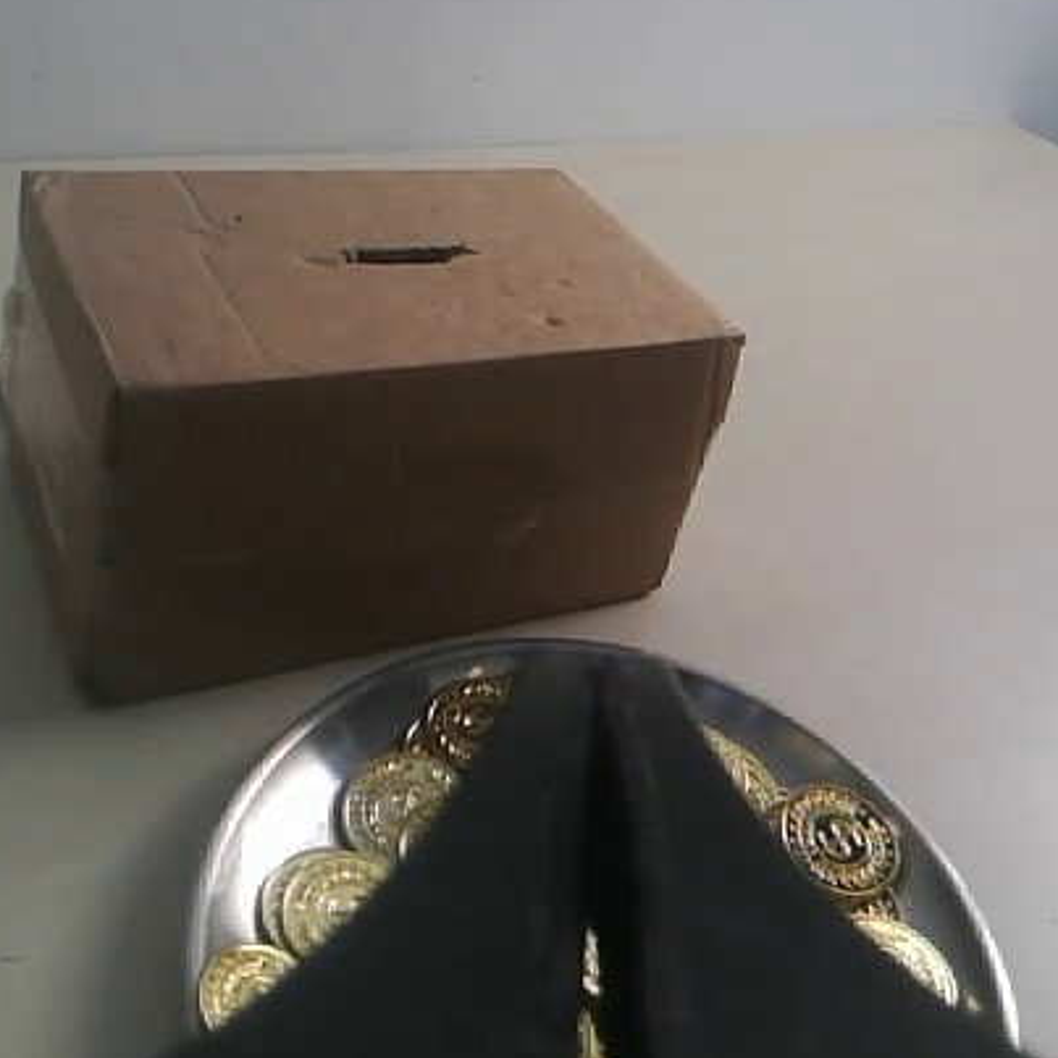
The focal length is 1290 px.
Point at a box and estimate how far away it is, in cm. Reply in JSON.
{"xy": [332, 413], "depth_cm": 34.3}
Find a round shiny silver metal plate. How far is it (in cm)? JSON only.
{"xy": [279, 812], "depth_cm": 33.3}
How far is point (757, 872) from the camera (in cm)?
8.0
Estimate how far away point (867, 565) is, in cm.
50.3
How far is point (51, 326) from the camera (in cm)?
36.5
